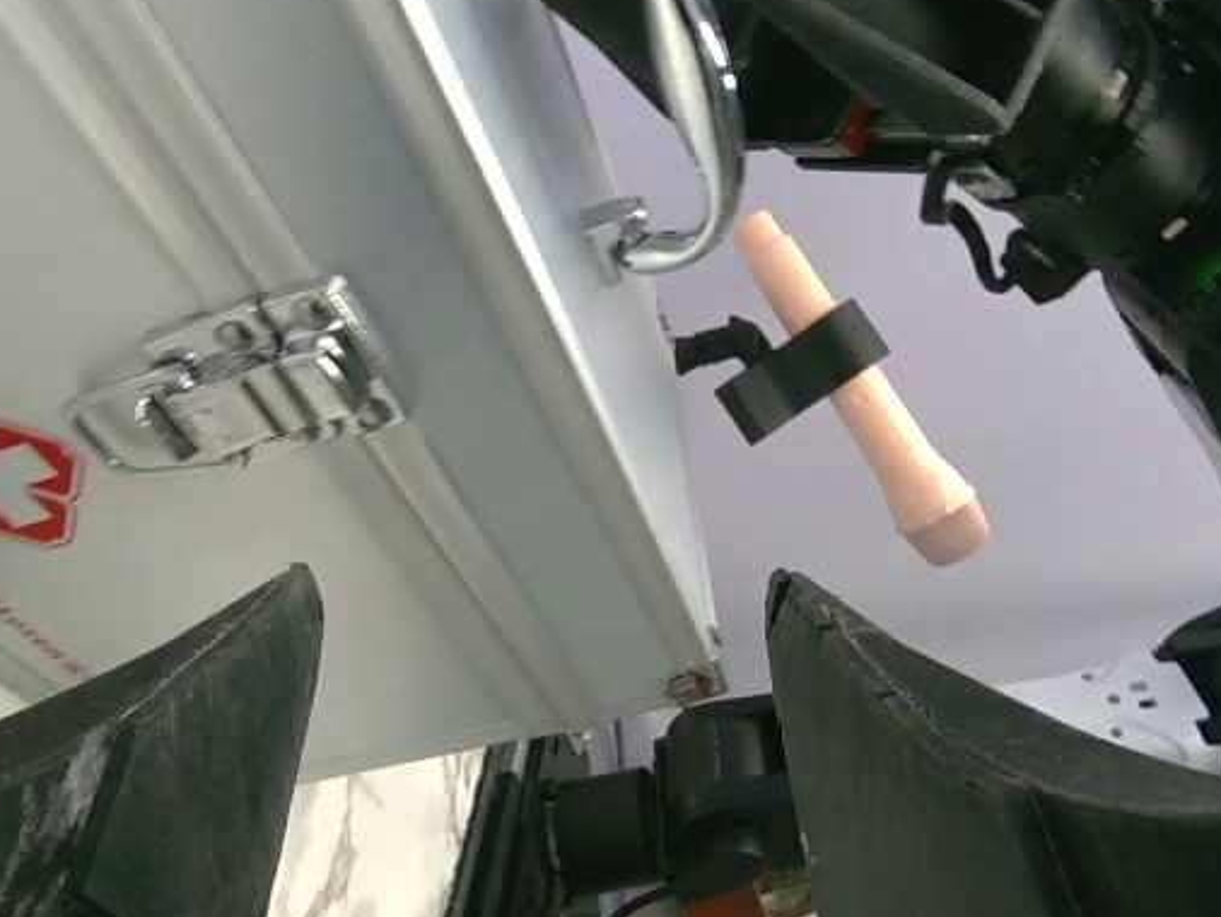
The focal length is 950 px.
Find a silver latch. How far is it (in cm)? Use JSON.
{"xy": [259, 380], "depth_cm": 15.0}
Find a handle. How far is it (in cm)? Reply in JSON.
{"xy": [688, 49], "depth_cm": 17.1}
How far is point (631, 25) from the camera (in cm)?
23.7
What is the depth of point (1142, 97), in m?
0.252
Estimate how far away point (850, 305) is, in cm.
54.6
